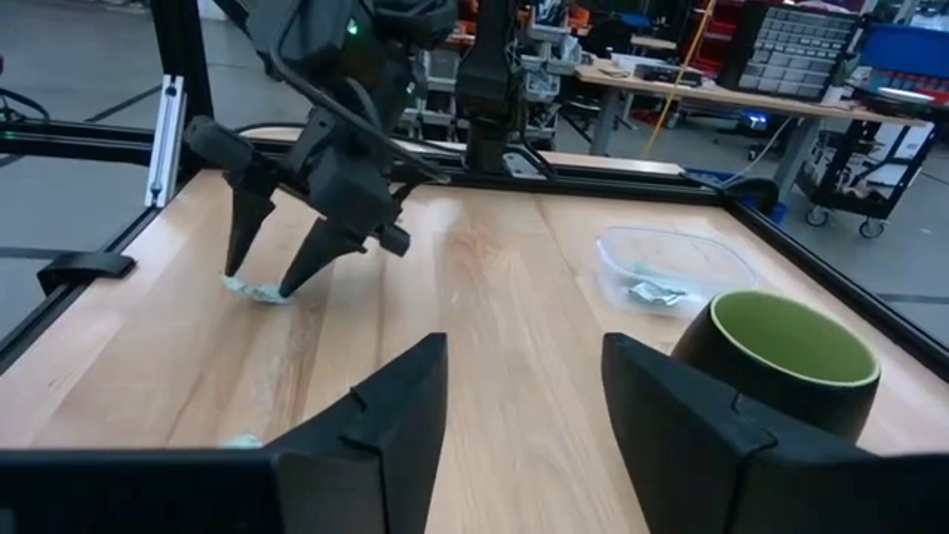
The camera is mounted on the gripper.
> Is the gripper more to the left than the mug is?
Yes
> From the gripper's perspective, how far above or below its aim is the mug, in inches?
down: 3.0
> Give the along-axis distance from the fingertip plane to the mug. Answer in inches.
3.9
